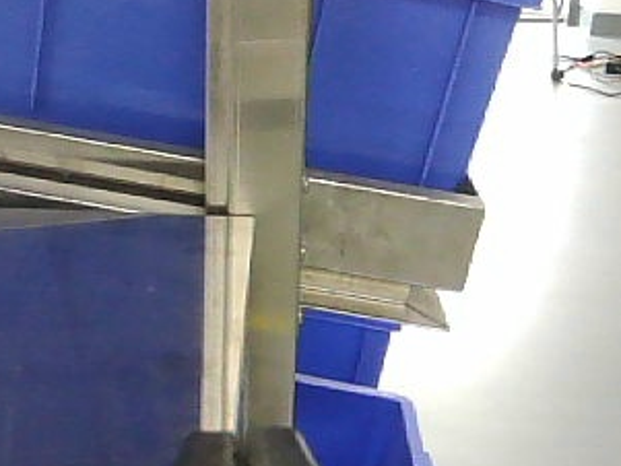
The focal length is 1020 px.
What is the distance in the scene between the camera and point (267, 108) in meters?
0.645

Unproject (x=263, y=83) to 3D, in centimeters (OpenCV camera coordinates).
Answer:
(-3.0, -9.4, 63.9)

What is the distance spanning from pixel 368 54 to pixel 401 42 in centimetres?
2.4

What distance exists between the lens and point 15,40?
719 mm

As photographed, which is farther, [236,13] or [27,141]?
[27,141]

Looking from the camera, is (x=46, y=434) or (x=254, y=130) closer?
(x=46, y=434)

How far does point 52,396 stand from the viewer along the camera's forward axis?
449 millimetres

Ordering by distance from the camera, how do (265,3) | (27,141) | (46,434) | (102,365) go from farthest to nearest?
(27,141) → (265,3) → (102,365) → (46,434)

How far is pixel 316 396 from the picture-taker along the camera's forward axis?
1.232m

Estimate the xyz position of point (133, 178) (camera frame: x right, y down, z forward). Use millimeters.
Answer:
(-123, -38, 704)

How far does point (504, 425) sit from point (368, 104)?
127.5 cm

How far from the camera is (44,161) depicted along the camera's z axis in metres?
0.704

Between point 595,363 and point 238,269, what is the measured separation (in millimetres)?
1682

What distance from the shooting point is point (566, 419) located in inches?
75.99

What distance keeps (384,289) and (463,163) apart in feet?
0.362

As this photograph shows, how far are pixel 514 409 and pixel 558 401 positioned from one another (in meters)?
0.093

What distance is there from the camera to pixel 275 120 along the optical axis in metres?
0.648

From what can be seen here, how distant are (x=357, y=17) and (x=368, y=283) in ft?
0.649

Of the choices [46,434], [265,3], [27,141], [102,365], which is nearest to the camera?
[46,434]

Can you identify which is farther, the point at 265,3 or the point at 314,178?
the point at 314,178

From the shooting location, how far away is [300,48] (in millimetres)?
630

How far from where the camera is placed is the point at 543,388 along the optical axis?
202.9 centimetres

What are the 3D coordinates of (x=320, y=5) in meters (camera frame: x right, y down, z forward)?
(0.007, -0.159, 0.715)
